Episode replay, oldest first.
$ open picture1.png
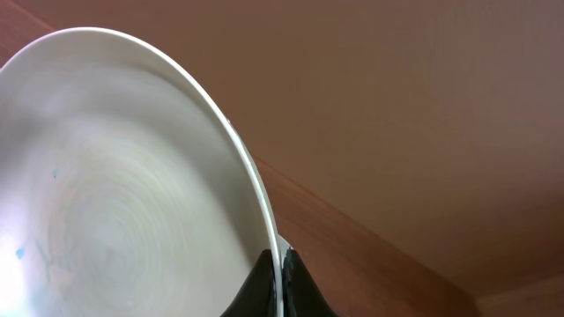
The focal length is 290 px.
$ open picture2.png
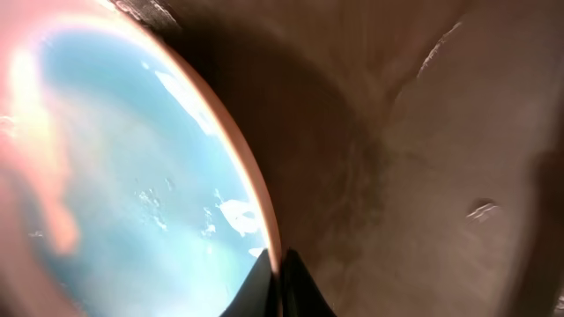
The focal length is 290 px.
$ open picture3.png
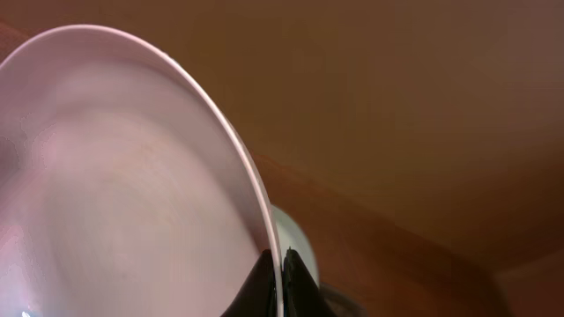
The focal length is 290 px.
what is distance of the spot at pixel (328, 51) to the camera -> 412mm
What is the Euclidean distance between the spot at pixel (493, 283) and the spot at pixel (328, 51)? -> 712mm
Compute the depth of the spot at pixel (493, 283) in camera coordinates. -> 698mm
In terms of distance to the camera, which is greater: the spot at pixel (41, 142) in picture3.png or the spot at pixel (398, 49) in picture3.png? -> the spot at pixel (398, 49) in picture3.png
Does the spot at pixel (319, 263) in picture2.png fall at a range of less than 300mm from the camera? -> yes
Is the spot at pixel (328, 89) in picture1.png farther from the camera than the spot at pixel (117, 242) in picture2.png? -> yes
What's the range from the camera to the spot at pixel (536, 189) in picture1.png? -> 514mm
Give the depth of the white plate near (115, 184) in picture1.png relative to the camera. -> 121mm
